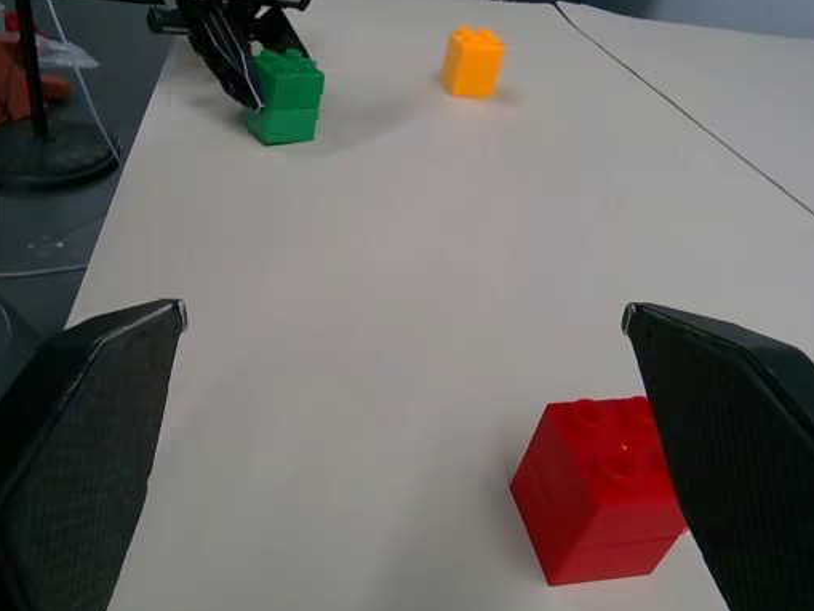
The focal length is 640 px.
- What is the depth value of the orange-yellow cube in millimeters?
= 432
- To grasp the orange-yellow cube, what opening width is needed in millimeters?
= 37
